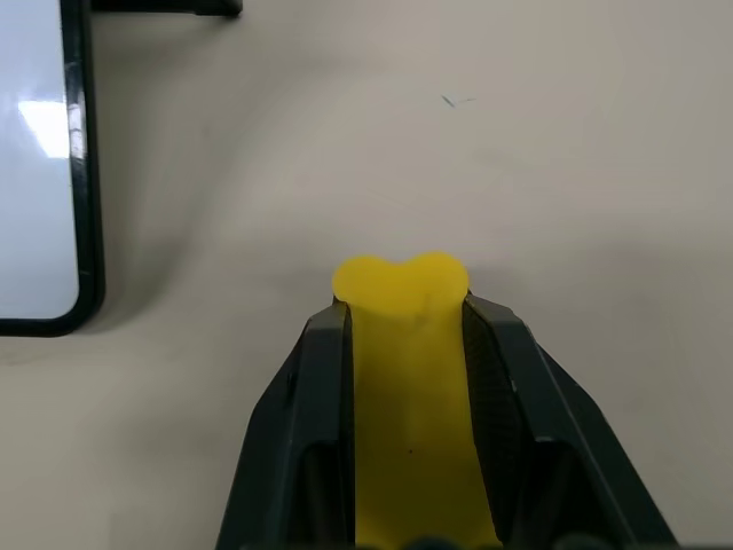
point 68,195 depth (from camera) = 3.6 inches
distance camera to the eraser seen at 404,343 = 3.7 inches
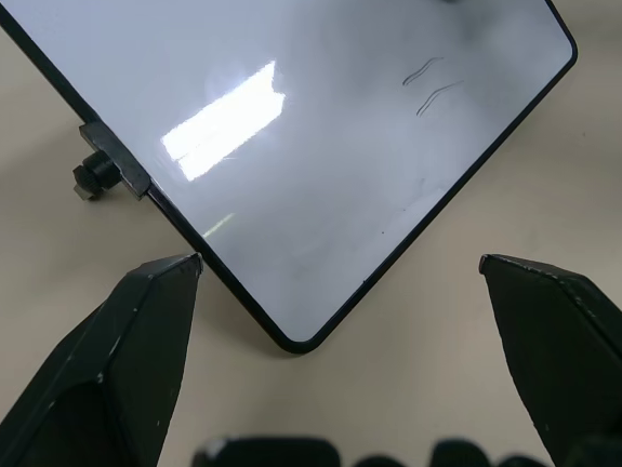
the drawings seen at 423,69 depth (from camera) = 7.8 inches
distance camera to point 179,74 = 5.8 inches
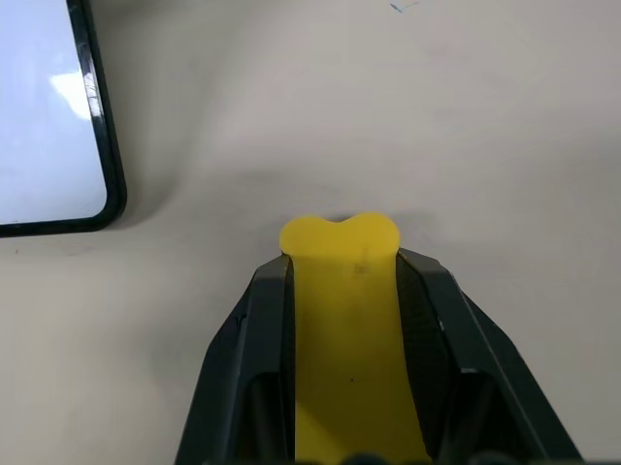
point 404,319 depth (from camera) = 3.4 inches
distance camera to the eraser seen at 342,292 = 3.6 inches
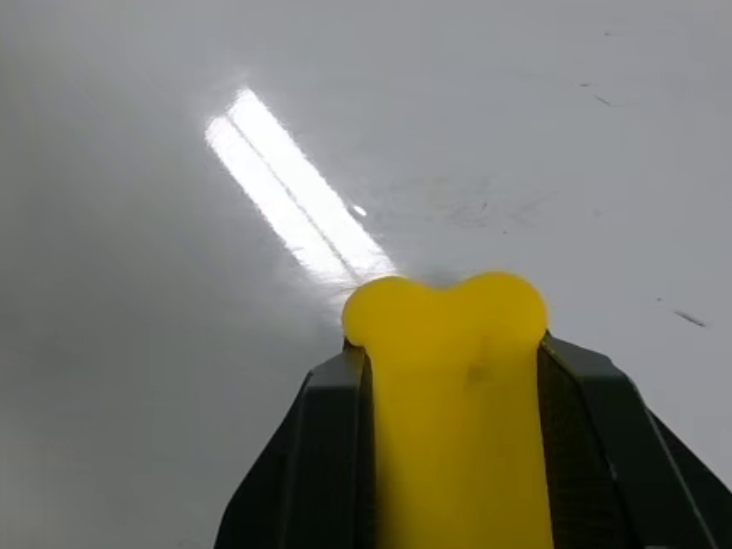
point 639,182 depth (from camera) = 5.1 inches
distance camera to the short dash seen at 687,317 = 4.7 inches
